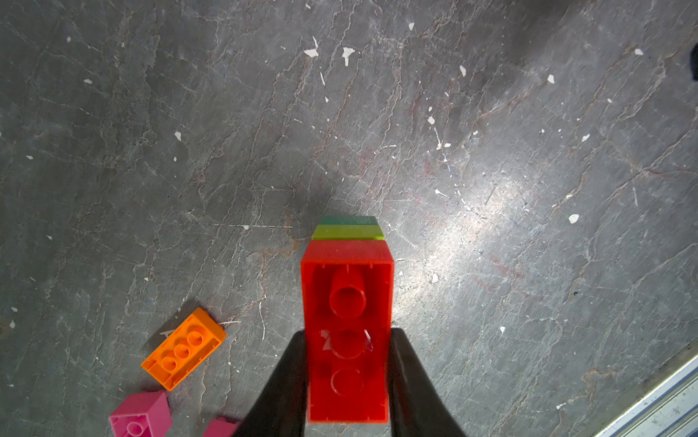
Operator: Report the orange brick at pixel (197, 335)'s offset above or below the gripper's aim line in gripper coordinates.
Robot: down 0.086 meters
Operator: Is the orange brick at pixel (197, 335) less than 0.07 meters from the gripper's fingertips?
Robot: no
